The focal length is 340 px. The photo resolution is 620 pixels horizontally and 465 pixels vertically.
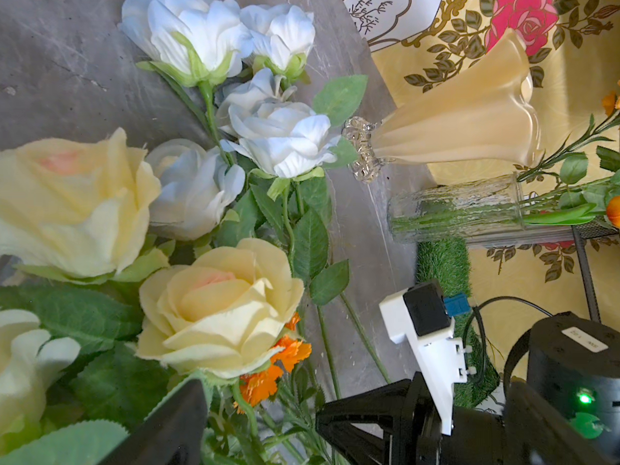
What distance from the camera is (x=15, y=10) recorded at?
199 millimetres

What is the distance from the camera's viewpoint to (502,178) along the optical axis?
0.434 metres

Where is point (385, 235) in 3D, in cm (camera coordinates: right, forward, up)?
(12.2, 52.3, -0.2)

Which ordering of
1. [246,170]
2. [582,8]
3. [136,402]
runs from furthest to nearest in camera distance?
[582,8] → [246,170] → [136,402]

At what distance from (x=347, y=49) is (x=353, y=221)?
0.253m

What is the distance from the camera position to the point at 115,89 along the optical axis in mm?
235

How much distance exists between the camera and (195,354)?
16.1cm

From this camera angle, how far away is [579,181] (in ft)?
1.458

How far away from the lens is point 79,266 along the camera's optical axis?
147 mm

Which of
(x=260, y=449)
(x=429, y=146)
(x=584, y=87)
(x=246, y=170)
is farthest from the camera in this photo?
(x=584, y=87)

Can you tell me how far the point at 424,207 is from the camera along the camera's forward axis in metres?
0.506

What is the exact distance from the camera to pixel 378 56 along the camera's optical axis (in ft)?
1.961

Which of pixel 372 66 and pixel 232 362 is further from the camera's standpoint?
pixel 372 66

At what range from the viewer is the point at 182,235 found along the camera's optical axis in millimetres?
214

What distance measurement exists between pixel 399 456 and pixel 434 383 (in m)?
0.050

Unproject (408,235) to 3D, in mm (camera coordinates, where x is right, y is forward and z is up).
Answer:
(163, 530, -2)

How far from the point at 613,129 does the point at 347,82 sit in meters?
0.378

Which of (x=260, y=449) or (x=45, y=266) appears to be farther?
(x=260, y=449)

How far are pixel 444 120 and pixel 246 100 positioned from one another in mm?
225

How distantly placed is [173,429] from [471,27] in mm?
628

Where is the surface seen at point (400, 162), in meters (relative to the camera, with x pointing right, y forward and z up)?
(0.124, 0.439, 0.090)

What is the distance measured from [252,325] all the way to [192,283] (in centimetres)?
3.5

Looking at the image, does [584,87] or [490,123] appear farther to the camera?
[584,87]
